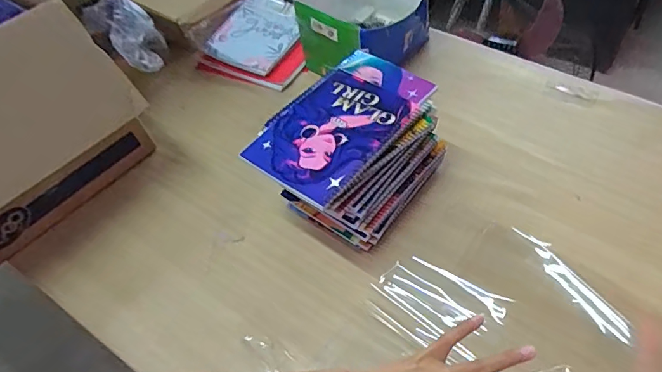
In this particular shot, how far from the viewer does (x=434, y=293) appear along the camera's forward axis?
2.014 feet

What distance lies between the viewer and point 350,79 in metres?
0.682

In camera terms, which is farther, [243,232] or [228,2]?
[228,2]

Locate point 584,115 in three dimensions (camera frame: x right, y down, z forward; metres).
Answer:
(0.458, -0.127, 0.797)

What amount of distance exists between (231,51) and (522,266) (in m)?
0.757

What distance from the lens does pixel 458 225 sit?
0.693 meters

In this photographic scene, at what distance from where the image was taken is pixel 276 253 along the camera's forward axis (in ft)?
2.358

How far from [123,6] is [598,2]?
2077 mm

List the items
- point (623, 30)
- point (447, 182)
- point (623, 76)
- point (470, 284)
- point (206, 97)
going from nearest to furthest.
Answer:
point (470, 284) → point (447, 182) → point (206, 97) → point (623, 30) → point (623, 76)

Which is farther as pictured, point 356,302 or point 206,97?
point 206,97

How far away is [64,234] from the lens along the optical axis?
0.888 metres

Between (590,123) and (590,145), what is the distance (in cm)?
5.6

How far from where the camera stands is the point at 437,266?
2.163 feet

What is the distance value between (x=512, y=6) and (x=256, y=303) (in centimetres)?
243.6

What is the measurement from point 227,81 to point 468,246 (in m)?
0.590

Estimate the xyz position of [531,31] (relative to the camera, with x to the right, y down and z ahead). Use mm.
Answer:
(494, -379, 1110)

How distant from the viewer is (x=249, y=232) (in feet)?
2.514

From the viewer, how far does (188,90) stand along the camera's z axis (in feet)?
3.371

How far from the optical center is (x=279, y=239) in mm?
732

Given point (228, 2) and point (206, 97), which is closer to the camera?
point (206, 97)

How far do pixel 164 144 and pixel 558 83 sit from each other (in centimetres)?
78.6

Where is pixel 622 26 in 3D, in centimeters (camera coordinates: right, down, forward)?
(138.0, -75.4, 209.2)

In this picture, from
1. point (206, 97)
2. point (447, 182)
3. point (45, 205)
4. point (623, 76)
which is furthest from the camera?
point (623, 76)
